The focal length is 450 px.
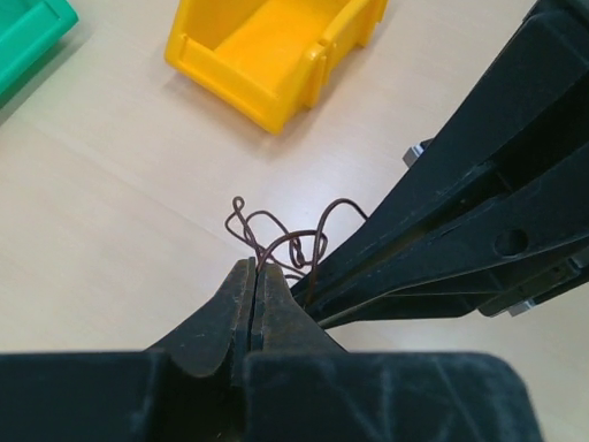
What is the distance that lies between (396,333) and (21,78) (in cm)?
38.0

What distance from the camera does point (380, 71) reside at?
1.382ft

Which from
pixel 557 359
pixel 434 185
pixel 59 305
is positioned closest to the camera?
pixel 434 185

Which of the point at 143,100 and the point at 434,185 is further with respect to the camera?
the point at 143,100

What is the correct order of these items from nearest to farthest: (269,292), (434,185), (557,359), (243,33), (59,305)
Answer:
1. (269,292)
2. (434,185)
3. (59,305)
4. (557,359)
5. (243,33)

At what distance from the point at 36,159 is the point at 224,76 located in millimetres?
168

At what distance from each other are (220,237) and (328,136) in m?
0.129

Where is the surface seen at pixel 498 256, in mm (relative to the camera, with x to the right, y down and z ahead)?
(56, 10, 125)

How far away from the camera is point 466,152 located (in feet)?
0.439

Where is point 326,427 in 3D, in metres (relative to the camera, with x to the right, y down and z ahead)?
(0.002, 0.014, 0.031)

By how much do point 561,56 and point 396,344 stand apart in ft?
0.823

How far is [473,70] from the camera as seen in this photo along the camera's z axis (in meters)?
0.431

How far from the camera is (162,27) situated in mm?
419

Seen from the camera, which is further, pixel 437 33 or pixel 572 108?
pixel 437 33

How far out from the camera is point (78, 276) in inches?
12.76

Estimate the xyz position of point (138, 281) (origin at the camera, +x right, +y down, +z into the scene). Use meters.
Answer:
(-0.115, 0.045, 0.327)

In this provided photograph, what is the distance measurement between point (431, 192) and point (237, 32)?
340mm

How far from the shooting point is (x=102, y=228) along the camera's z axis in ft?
1.114

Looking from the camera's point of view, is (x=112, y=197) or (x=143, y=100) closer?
(x=112, y=197)

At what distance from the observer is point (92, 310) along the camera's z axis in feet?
1.038

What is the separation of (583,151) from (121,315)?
29.5cm

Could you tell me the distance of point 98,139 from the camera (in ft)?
1.207

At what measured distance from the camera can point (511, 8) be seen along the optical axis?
0.467 metres
